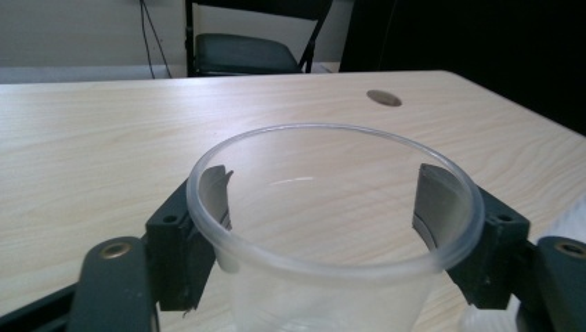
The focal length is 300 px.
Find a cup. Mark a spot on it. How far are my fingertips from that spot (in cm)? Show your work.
Where the fingertips would meet: at (318, 186), depth ~ 11.4 cm
Cup: at (284, 241), depth ~ 18.0 cm
Forward = object depth - fingertip depth = 18.0 - 11.4 = 6.6 cm
Right of the fingertips ~ -1.5 cm
Down from the fingertips ~ 3.8 cm
Distance = sqrt(forward**2 + right**2 + down**2) = sqrt(6.6**2 + (-1.5)**2 + 3.8**2) = 7.8 cm
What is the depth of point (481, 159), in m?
0.32
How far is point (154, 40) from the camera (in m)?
1.25
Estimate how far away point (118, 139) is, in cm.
24.0
